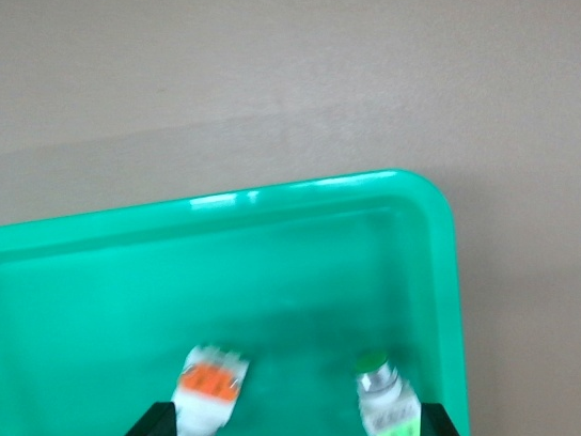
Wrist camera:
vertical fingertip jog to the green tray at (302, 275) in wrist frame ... 4.0 cm up
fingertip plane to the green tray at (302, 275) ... 10.9 cm
